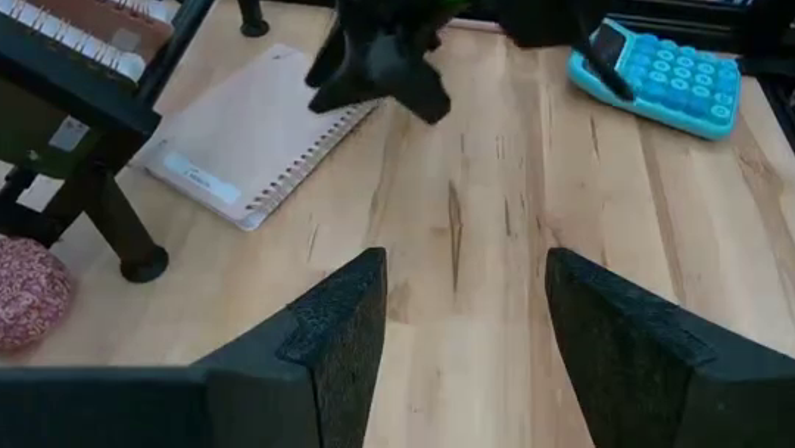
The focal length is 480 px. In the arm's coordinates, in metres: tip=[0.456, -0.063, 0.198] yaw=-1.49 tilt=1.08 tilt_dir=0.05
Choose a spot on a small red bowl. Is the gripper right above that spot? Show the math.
Small red bowl: at (5, 292)
Where the gripper would land: below the picture
Gap right in the picture ~ -0.236 m
Gap up in the picture ~ 0.071 m
Picture right, in the arm's axes = (cos(yaw), sin(yaw)) = (cos(-1.49), sin(-1.49)) = (0.081, -0.997)
Picture up, in the arm's axes = (-sin(yaw), cos(yaw)) = (0.997, 0.081)
Move = gap right * picture right + gap up * picture up = -0.236 * (0.081, -0.997) + 0.071 * (0.997, 0.081) = (0.052, 0.241) m
New position = tip + move = (0.456, -0.063) + (0.052, 0.241) = (0.508, 0.178) m
Distance to move = sqrt(0.052**2 + 0.241**2) = 0.247 m
Lined up (within 0.02 m)? 0.247 >= 0.02, so no
